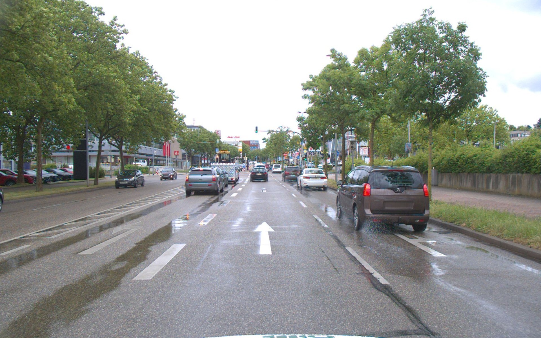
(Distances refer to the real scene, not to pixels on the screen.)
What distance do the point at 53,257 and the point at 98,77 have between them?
23746mm

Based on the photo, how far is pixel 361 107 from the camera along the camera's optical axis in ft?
77.2

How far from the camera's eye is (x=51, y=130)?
39.8 metres

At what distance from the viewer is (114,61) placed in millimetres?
34845

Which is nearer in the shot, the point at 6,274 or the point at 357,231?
the point at 6,274

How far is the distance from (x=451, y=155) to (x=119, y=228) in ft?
73.6

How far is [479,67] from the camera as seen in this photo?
50.0ft

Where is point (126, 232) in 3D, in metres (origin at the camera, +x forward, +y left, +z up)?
(10.66, 3.47, -1.49)

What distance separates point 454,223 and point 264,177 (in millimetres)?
34786

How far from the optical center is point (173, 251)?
8.31m

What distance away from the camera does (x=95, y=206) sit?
1873 cm

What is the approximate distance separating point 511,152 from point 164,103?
29.1 metres

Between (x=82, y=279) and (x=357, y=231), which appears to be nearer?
(x=82, y=279)

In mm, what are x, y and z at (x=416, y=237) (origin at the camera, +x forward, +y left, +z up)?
(10591, -3292, -1576)

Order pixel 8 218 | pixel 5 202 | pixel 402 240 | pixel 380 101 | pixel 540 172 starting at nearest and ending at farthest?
pixel 402 240 < pixel 8 218 < pixel 5 202 < pixel 540 172 < pixel 380 101

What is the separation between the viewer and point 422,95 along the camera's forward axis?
604 inches

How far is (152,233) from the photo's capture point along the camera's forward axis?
35.0 feet

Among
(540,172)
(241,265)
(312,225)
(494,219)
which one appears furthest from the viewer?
(540,172)

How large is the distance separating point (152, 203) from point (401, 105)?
10880 millimetres

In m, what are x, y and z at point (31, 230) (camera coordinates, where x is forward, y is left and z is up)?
(11.50, 6.16, -1.54)

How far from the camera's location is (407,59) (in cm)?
1654

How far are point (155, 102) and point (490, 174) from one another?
93.1 feet

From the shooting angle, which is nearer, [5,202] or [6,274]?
[6,274]
